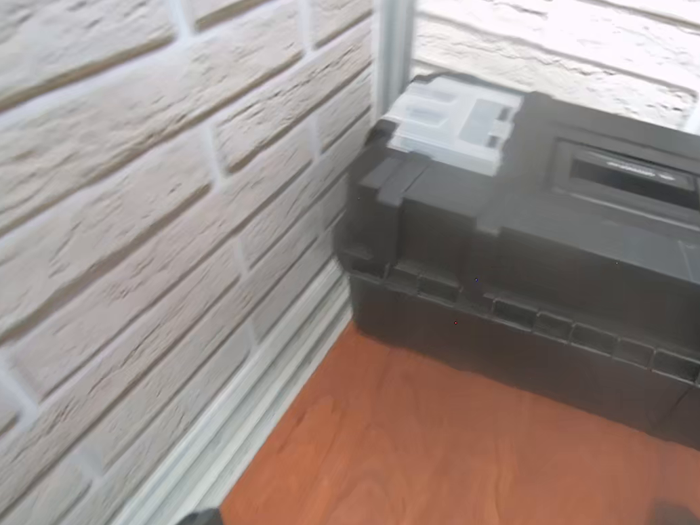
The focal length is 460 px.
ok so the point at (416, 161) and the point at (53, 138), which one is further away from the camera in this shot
The point at (416, 161)

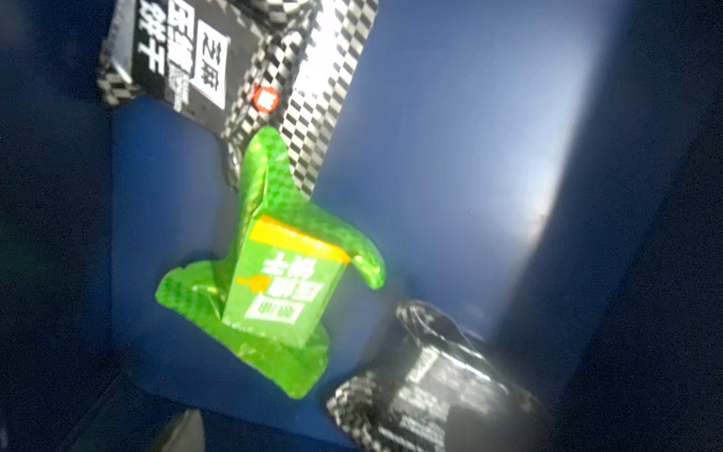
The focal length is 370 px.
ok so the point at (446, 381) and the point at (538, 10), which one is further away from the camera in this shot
The point at (446, 381)

